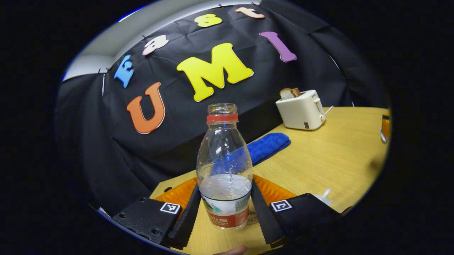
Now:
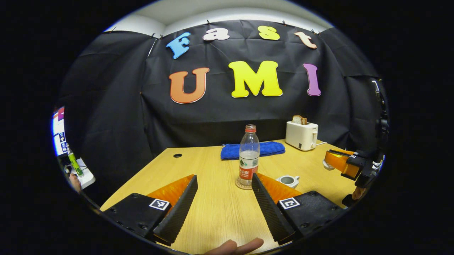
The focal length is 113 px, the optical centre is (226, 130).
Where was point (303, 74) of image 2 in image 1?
[265, 43]
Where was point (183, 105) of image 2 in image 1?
[151, 133]
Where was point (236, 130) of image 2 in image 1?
hidden
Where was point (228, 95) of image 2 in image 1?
[191, 101]
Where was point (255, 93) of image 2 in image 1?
[221, 85]
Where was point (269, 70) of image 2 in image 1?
[224, 54]
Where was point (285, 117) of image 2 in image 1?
[271, 97]
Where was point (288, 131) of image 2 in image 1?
[283, 113]
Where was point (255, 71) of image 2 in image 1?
[209, 61]
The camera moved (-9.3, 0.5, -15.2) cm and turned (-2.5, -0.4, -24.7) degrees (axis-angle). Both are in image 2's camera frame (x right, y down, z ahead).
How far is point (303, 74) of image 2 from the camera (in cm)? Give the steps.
In image 1: (265, 43)
Lens distortion: too large to triangulate
Depth by eye ≈ 57.3 cm
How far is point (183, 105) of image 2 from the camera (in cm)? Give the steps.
In image 1: (151, 133)
Lens distortion: too large to triangulate
Depth by eye ≈ 67.1 cm
